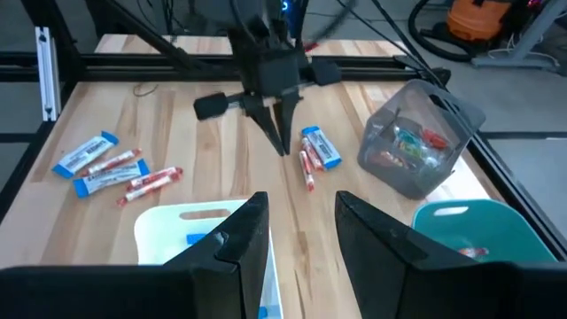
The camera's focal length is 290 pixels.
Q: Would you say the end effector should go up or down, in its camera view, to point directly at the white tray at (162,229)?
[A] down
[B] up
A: A
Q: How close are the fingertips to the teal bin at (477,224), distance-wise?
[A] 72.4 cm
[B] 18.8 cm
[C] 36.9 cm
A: C
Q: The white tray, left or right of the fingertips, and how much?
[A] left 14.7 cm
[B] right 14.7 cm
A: A
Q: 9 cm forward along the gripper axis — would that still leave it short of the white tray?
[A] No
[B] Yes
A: B
